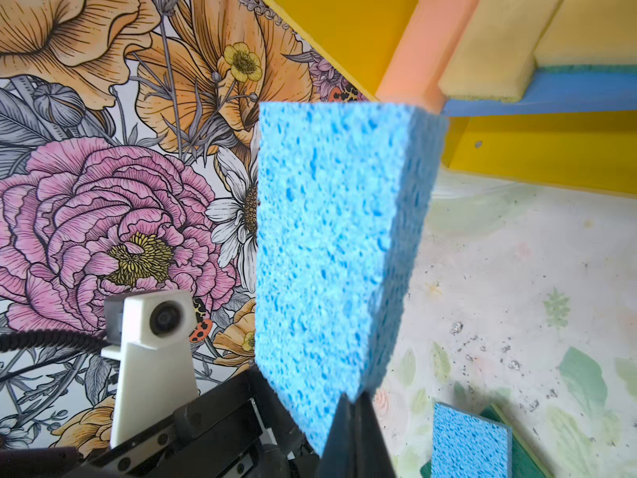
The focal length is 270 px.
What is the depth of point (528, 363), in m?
0.27
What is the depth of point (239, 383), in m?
0.20
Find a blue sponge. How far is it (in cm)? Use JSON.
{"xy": [349, 160], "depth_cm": 7.4}
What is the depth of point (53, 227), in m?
0.40
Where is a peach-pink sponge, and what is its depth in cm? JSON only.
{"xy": [439, 18], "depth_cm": 23.8}
